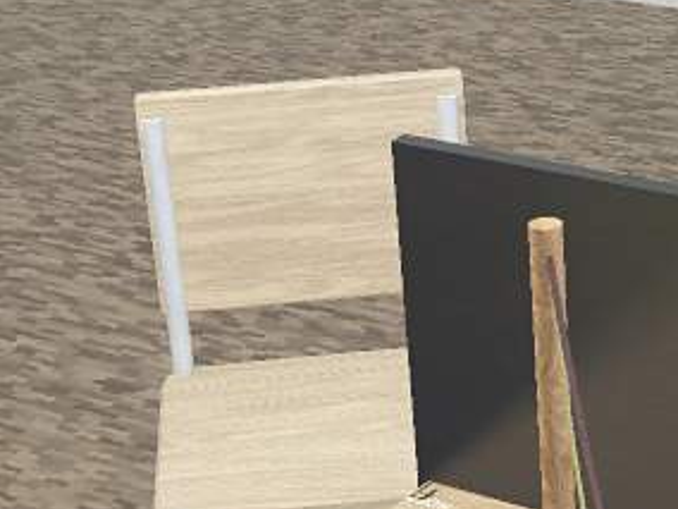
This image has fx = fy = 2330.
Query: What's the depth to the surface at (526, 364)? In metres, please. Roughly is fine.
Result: The surface at (526, 364) sits about 2.0 m away.
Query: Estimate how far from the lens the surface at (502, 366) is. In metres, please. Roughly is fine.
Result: That's 2.0 m.
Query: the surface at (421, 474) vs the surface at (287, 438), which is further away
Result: the surface at (287, 438)
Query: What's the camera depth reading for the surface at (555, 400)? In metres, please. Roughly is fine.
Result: I'd say 1.5 m.
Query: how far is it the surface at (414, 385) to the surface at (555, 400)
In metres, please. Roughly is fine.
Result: 0.6 m or so.
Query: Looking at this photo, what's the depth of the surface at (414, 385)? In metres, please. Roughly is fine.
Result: Estimated at 2.1 m.
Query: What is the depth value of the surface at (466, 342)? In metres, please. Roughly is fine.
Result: Roughly 2.0 m from the viewpoint.
